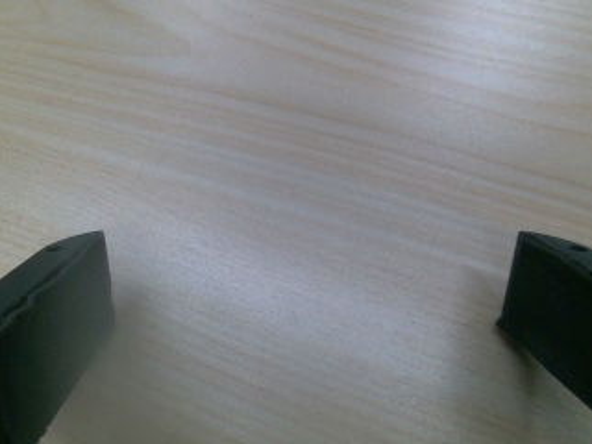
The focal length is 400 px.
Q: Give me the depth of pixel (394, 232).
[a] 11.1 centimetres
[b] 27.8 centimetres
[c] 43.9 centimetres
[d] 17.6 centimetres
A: [a]
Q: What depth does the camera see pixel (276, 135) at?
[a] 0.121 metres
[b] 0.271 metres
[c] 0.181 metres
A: [a]
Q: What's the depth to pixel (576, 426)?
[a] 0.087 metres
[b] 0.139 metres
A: [a]
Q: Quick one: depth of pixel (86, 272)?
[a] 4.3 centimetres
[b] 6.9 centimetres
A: [b]
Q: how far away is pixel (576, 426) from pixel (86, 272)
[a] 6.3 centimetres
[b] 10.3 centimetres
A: [b]
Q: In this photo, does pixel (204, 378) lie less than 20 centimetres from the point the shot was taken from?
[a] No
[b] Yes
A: [b]
